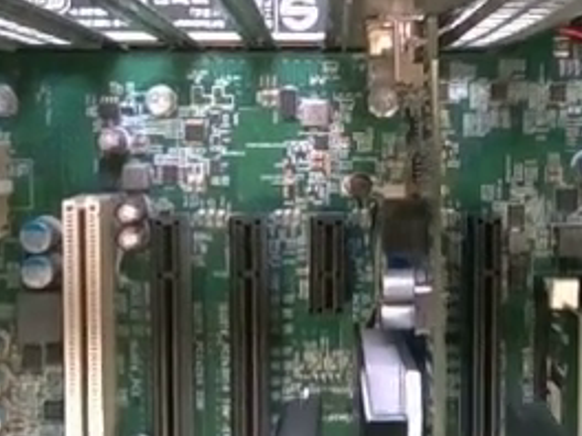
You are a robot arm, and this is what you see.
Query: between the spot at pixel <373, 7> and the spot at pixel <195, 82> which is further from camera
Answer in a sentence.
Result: The spot at pixel <195, 82> is the farther one.
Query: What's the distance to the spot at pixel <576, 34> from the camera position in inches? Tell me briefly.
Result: Estimated at 8.4 inches.
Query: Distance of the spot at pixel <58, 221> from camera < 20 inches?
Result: Yep.
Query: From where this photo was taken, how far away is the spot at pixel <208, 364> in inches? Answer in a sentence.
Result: I'd estimate 9.2 inches.
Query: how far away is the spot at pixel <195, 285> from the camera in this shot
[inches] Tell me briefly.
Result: Approximately 9.2 inches.
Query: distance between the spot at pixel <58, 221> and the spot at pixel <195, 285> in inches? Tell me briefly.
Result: Somewhere around 1.6 inches.
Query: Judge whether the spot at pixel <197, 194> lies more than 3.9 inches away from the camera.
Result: Yep.
